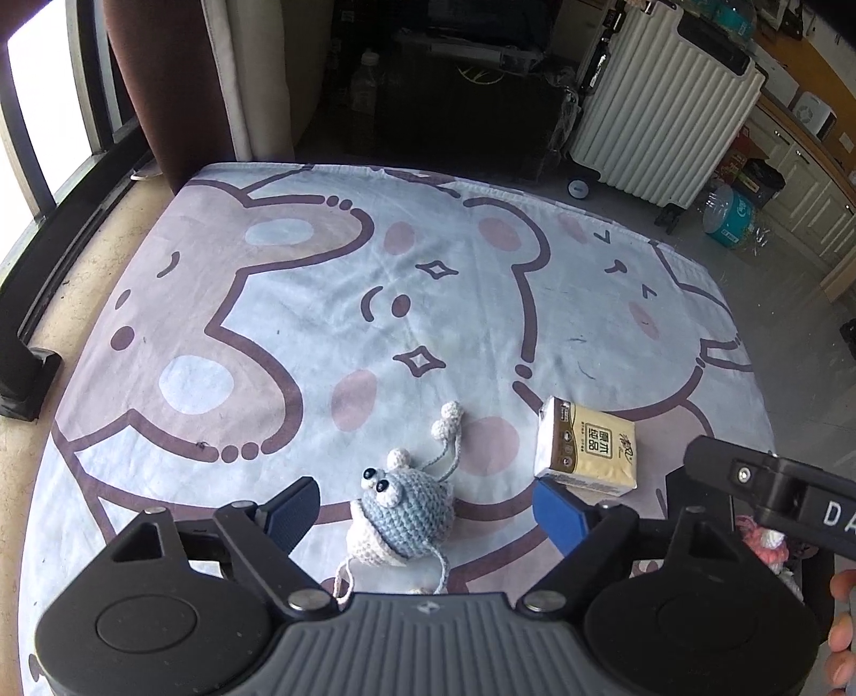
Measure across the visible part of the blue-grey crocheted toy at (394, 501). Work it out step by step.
True span ≈ 4.8 cm
Opposite edges: (361, 498), (452, 507)
Apparent span = √((452 − 361)² + (507 − 498)²) = 91 px
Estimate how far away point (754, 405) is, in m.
0.352
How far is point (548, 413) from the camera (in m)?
0.267
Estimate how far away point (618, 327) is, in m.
0.352
